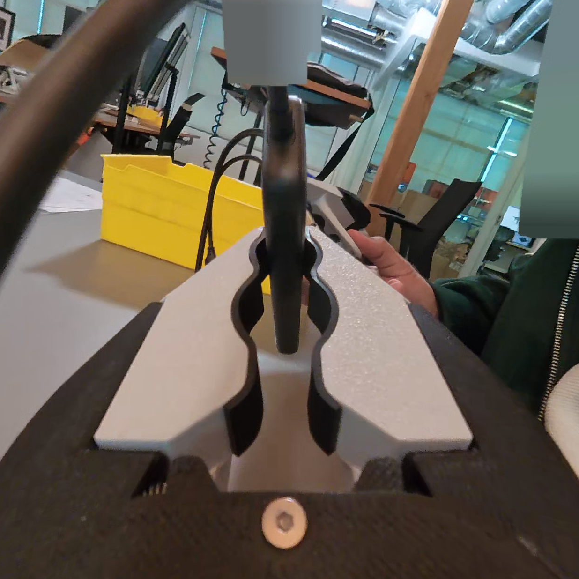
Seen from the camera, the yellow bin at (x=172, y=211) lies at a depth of 0.439 m.
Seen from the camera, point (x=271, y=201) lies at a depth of 0.097 m.
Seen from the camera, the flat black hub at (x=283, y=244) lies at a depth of 0.108 m.
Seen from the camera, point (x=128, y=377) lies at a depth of 0.076 m.
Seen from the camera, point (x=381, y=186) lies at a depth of 2.857 m.
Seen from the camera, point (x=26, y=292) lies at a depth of 0.310 m.
